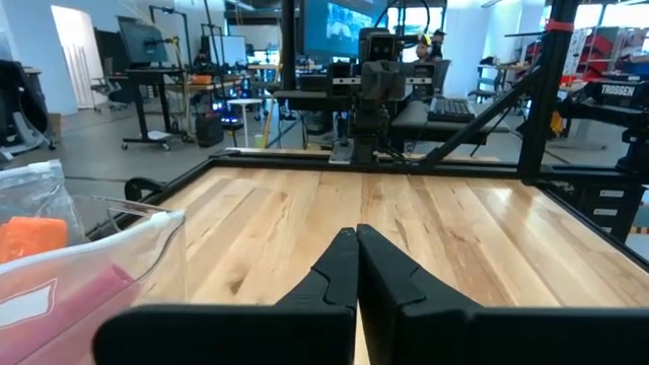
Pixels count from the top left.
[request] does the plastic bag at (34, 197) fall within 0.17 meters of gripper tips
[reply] no
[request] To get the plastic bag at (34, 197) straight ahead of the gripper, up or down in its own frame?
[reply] down
